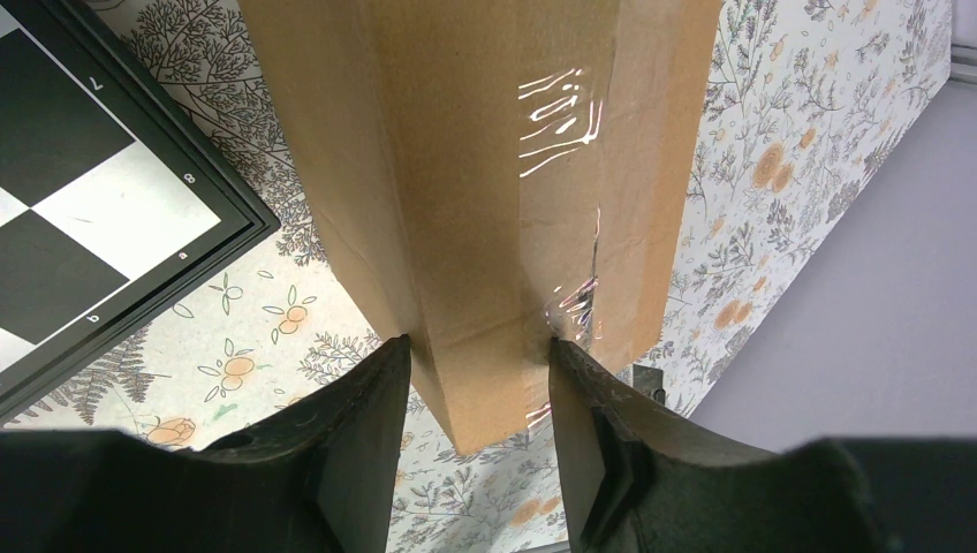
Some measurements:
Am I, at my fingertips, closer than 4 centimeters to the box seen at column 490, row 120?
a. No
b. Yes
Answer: a
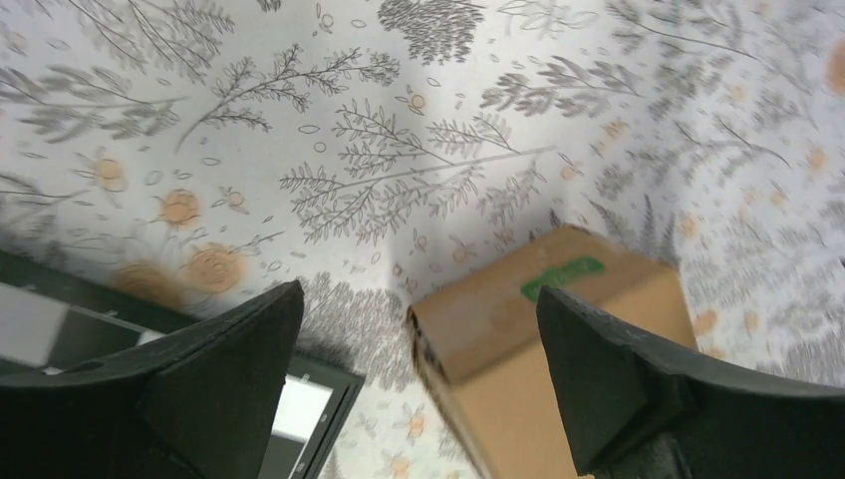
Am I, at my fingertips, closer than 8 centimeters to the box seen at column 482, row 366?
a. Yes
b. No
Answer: a
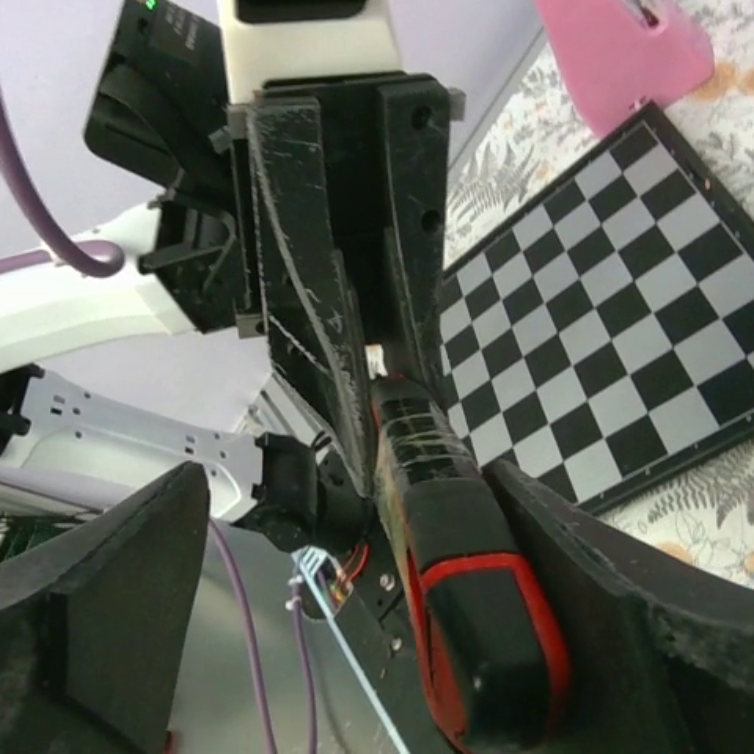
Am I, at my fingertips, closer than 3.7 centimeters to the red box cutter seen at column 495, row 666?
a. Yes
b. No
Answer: b
